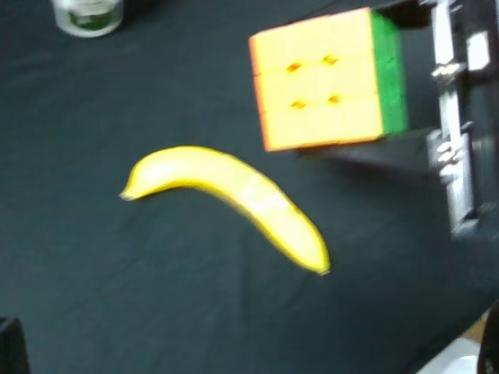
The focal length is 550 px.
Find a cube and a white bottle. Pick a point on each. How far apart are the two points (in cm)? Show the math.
Cube: pixel (326, 78), depth ≈ 25.9 cm
White bottle: pixel (88, 13), depth ≈ 48.9 cm
Difference in the image plane ≈ 20.3 cm
Depth difference = 48.9 - 25.9 = 23.0 cm
Distance = √(difference in the image plane² + depth difference²) = √(20.3² + 23.0²) = 30.7 cm
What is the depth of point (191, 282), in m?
0.478
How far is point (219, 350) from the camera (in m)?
0.469
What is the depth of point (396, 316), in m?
0.512
